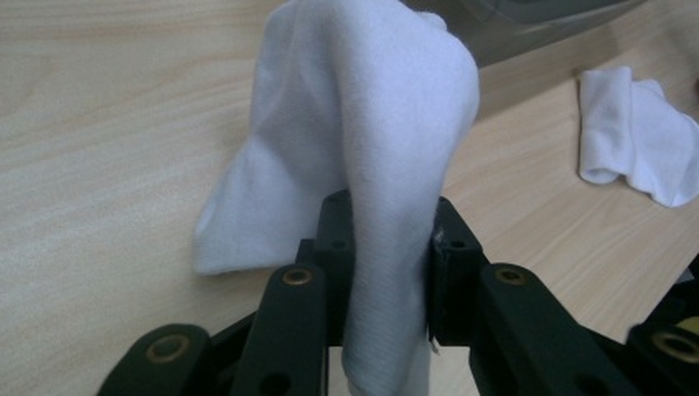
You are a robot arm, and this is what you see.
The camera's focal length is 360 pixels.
Prompt: What's the distance to the soft white sock at <371, 149> from the camera position?
Response: About 79mm from the camera.

Prompt: depth of the spot at pixel <223, 253> relative to the spot at pixel <389, 213>, how much more
Response: About 32mm further away.

Prompt: Depth estimate for the spot at pixel <386, 372>, please.
Response: Close to 78mm.

Prompt: Is the camera closer to the spot at pixel <203, 137> than to the spot at pixel <482, 50>?
Response: yes

Prompt: How far does the camera sit from the spot at pixel <109, 311>?
Response: Looks like 122mm.

Prompt: For this image, determine the depth of the spot at pixel <431, 241>.
Response: Roughly 85mm.

Prompt: What's the length of the vector from the soft white sock at <371, 149> to the spot at pixel <223, 253>?
Response: I'd say 61mm.

